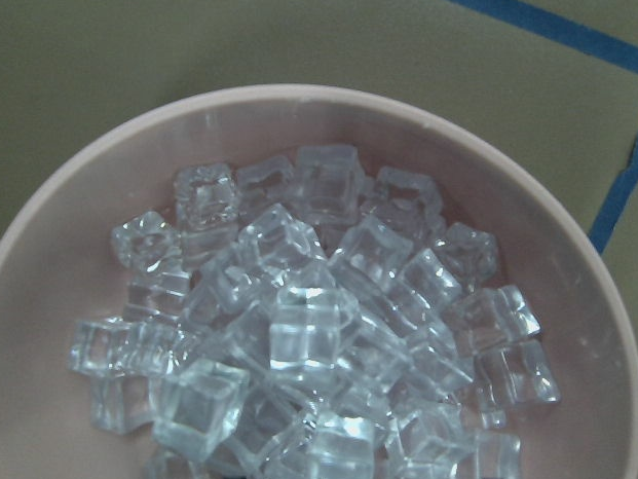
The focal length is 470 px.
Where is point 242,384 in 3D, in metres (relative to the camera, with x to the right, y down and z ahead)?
(-0.026, 0.050, 0.164)

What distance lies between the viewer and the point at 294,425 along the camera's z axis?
18.0cm

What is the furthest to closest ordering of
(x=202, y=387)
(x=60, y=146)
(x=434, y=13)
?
(x=60, y=146) → (x=434, y=13) → (x=202, y=387)

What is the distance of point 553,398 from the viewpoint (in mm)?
168

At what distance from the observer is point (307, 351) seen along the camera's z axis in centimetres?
14.5

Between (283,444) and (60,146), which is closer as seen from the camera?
(283,444)

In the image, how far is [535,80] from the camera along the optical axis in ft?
0.681

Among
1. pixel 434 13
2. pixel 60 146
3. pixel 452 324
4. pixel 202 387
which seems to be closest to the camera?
pixel 202 387

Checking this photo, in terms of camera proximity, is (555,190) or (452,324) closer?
(452,324)

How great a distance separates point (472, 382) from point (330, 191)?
8.9cm

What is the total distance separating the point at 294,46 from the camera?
0.212 meters

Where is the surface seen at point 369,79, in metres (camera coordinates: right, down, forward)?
(0.023, -0.072, 0.212)

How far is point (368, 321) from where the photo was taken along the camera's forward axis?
0.173 metres

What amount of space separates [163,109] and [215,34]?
10.6cm

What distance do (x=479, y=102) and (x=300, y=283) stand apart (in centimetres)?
11.6

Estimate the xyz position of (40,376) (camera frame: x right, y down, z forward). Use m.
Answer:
(-0.100, 0.049, 0.171)

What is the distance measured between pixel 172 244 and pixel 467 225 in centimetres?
11.2

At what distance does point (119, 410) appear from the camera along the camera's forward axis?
0.630 feet

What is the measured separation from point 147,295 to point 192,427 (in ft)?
0.197

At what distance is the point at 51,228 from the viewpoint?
144mm

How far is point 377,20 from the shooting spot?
0.208 metres

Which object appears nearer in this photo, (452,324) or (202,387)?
(202,387)

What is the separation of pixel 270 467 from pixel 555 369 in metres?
0.112
